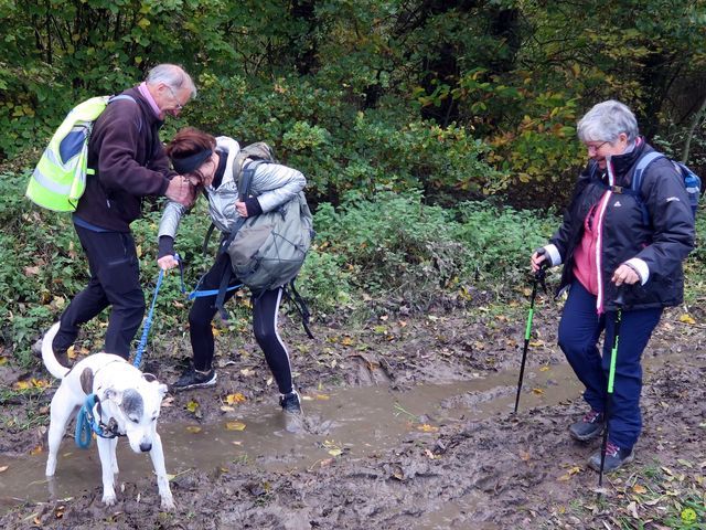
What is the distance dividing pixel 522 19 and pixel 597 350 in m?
8.64

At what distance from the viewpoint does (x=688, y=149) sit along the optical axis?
13180 millimetres

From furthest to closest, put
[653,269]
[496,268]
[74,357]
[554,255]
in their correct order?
[496,268], [74,357], [554,255], [653,269]

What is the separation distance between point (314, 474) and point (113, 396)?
1432mm

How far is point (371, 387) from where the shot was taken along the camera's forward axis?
567cm

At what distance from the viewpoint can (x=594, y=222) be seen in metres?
4.07

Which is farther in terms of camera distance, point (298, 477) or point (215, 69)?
point (215, 69)

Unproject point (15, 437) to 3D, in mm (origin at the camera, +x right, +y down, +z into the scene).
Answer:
(-2221, 1138, 4414)

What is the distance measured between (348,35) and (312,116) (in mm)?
1477

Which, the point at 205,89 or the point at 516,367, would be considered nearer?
the point at 516,367

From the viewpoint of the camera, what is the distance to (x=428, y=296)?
7555mm

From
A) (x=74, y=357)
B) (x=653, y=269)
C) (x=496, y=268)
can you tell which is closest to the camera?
(x=653, y=269)

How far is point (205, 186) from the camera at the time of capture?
435 centimetres

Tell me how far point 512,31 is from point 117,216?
8.87 metres

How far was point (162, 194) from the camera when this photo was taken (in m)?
4.17

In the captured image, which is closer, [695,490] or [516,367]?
[695,490]

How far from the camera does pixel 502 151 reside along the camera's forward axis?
10.5m

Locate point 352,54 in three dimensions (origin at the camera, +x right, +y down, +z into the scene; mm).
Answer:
(-8, -3052, 9727)

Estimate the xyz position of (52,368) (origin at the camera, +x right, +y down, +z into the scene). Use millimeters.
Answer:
(-1793, 615, 3994)

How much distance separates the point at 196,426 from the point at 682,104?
528 inches

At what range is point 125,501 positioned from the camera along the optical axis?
3666mm

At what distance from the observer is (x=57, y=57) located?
876cm

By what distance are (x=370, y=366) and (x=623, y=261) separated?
259 centimetres
